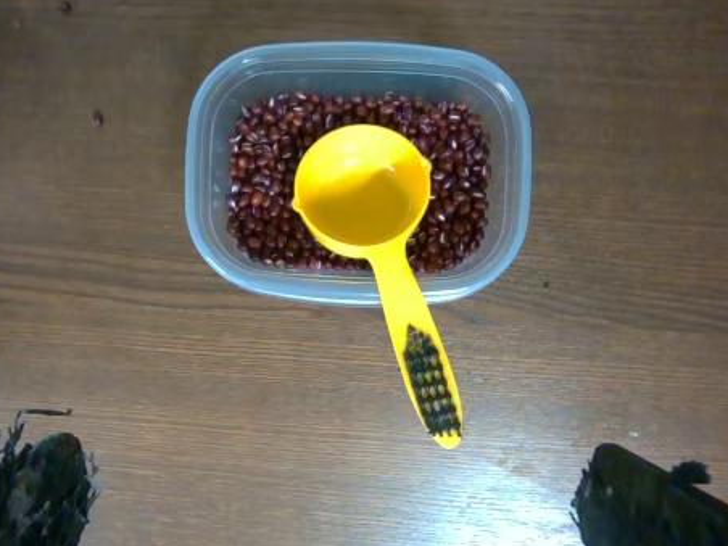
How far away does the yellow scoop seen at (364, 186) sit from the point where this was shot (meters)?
0.260 m

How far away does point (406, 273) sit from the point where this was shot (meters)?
0.239 m

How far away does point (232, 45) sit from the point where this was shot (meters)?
0.314 m

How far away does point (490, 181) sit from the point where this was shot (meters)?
0.271 m

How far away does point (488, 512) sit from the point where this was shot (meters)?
0.320 m

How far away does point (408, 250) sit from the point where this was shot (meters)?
0.276 m

